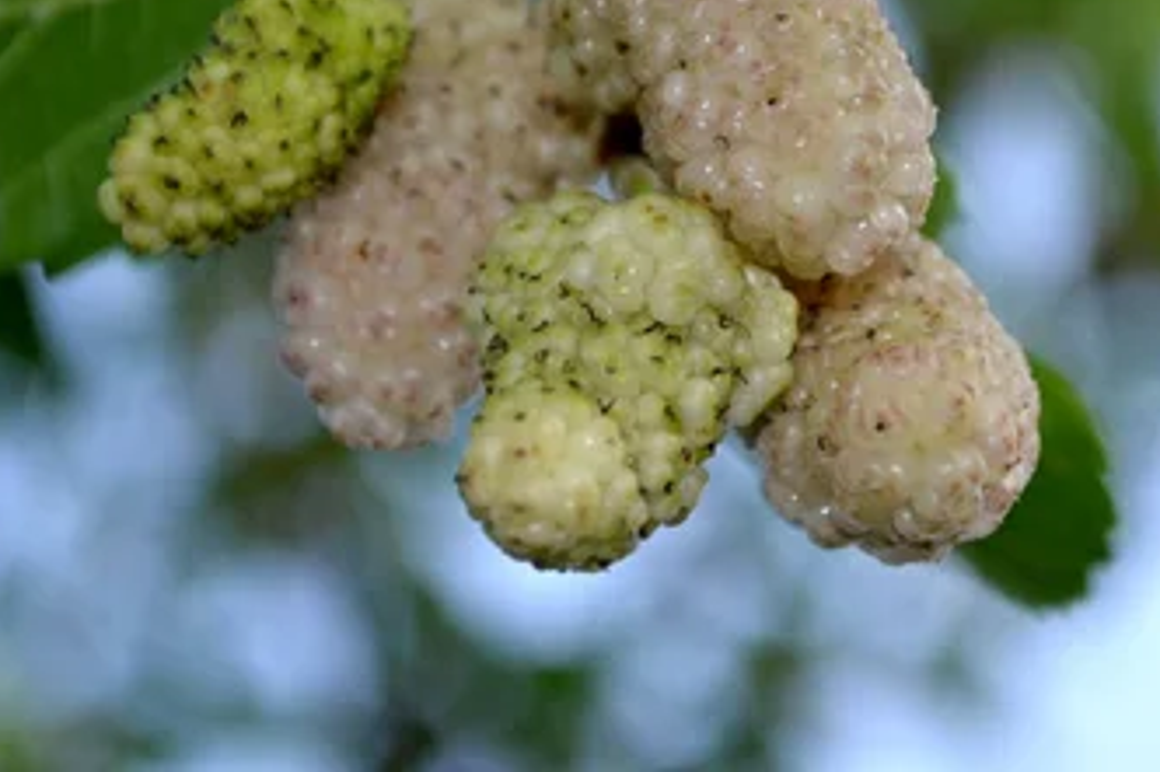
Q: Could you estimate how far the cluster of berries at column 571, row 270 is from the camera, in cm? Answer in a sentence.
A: Looking through the camera, the cluster of berries at column 571, row 270 is about 15.7 centimetres away.
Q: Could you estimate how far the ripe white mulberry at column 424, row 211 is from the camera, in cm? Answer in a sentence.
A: Looking through the camera, the ripe white mulberry at column 424, row 211 is about 17.5 centimetres away.
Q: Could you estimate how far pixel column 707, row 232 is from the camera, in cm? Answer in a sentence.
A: Looking through the camera, pixel column 707, row 232 is about 15.9 centimetres away.
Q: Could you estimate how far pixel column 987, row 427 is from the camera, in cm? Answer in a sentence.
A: Looking through the camera, pixel column 987, row 427 is about 15.8 centimetres away.
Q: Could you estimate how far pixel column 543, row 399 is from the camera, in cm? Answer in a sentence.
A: Looking through the camera, pixel column 543, row 399 is about 15.3 centimetres away.
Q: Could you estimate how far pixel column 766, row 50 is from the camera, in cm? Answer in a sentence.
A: Looking through the camera, pixel column 766, row 50 is about 15.9 centimetres away.
